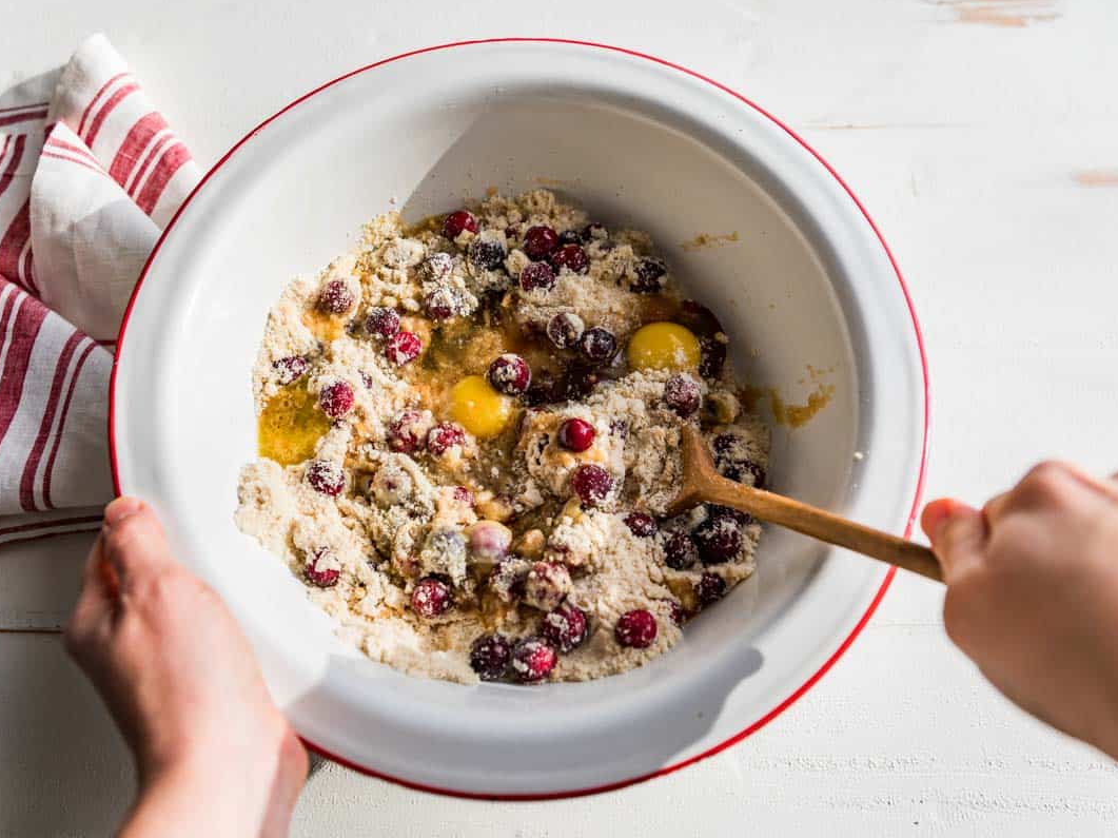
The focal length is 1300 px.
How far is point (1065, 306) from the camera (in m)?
0.759
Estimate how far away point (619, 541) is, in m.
0.645
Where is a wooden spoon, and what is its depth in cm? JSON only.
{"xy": [791, 512], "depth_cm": 59.1}
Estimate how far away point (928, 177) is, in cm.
77.6
